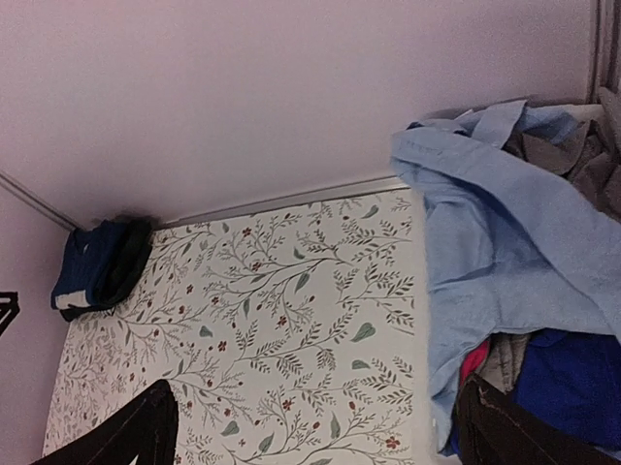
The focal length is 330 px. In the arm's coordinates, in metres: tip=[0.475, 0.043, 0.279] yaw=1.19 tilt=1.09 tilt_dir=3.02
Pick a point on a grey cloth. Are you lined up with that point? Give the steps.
Grey cloth: pixel (501, 368)
Going straight down, the gripper lands at: (431, 410)
Gap right in the picture ≈ 0.069 m
Gap up in the picture ≈ 0.017 m
Picture right, in the arm's axes = (cos(yaw), sin(yaw)) = (cos(1.19), sin(1.19)) = (0.372, 0.928)
Picture up, in the arm's axes = (-sin(yaw), cos(yaw)) = (-0.928, 0.372)
Move = gap right × picture right + gap up × picture up = 0.069 × (0.372, 0.928) + 0.017 × (-0.928, 0.372) = (0.010, 0.070) m
New position = tip + move = (0.475, 0.043) + (0.010, 0.070) = (0.485, 0.113) m
Distance to move = √(0.010² + 0.070²) = 0.071 m
Lined up (within 0.02 m)? 0.071 ≥ 0.02, so no
